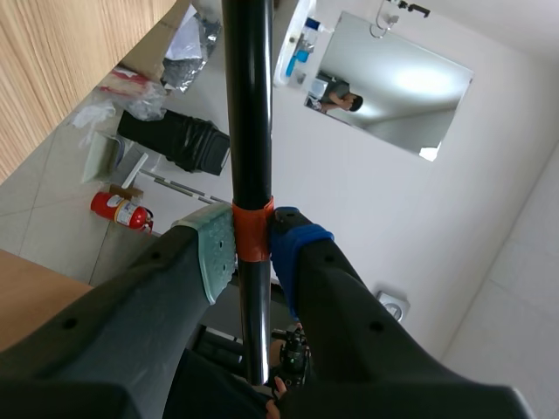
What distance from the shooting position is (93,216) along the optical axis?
2090mm

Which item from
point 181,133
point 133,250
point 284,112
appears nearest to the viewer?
point 181,133

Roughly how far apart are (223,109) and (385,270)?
1.52m

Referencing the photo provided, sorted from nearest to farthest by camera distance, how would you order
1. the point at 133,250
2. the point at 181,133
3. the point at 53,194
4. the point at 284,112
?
the point at 53,194 → the point at 181,133 → the point at 284,112 → the point at 133,250

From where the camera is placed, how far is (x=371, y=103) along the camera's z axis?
2.16 metres

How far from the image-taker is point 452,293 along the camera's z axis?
7.823 feet

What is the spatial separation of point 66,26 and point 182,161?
5.916 feet

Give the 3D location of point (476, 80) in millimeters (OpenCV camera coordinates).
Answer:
(1205, -798, 2124)

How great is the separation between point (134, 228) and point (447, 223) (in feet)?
6.60

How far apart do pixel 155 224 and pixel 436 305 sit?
2.04m

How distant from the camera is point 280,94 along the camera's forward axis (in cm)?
212.7

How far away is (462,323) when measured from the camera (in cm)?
240.9

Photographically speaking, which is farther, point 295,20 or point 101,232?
point 101,232

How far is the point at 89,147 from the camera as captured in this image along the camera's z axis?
5.750 feet

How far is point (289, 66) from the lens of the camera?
2.04 m

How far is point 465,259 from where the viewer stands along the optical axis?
7.670ft

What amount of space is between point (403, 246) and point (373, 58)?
4.064ft

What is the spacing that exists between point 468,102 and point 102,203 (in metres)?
2.34

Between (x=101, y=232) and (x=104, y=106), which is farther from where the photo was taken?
(x=101, y=232)

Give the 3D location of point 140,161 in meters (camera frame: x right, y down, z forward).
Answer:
(-0.801, -0.258, 1.887)

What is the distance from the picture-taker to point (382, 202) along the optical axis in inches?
89.77

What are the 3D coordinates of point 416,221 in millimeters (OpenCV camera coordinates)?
(886, 93, 2299)

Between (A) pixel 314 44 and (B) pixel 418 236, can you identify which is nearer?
(A) pixel 314 44
